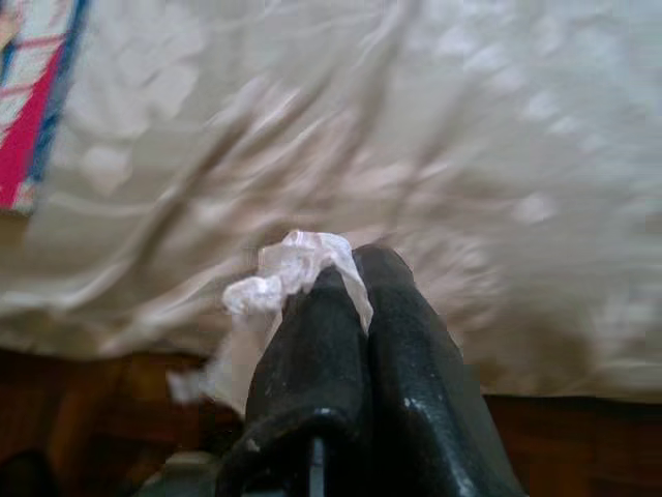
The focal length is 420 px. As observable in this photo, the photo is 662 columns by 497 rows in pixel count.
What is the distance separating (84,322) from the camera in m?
0.27

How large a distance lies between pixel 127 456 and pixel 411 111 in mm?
930

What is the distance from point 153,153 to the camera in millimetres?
250

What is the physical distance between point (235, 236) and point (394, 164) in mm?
115

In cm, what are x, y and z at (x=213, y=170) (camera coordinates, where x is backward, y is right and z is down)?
(-26.0, -7.2, -4.8)

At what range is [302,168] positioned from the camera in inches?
10.50

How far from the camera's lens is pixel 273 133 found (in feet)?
0.88

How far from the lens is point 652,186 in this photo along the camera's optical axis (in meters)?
0.29

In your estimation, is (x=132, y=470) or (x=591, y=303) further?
(x=132, y=470)

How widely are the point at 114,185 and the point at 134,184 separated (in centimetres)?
1.2

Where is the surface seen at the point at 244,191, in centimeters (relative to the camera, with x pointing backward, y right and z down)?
(-26.2, -5.2, -3.5)

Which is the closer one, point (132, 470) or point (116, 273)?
point (116, 273)

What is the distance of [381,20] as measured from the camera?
0.29 m

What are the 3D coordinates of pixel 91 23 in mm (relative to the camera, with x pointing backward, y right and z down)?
(-263, -150, -143)

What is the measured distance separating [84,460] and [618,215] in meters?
1.02

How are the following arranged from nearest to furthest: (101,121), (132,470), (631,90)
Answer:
(101,121) → (631,90) → (132,470)

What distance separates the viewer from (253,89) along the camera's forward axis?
269 mm

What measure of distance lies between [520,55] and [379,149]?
0.13 metres

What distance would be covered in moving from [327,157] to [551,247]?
168mm

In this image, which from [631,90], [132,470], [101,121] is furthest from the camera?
[132,470]

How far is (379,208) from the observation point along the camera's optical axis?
0.28 metres

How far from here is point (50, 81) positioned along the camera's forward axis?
25.1 centimetres
